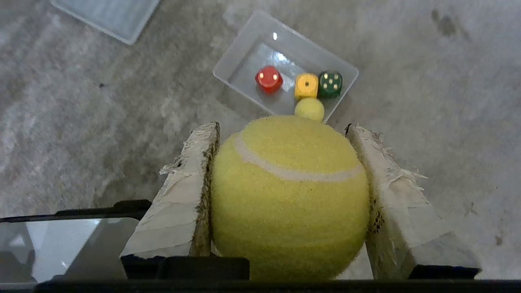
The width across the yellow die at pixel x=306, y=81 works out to 5.0 cm.
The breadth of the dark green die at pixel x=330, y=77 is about 5.0 cm.
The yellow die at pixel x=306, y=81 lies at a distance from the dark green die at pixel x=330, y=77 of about 5.2 cm.
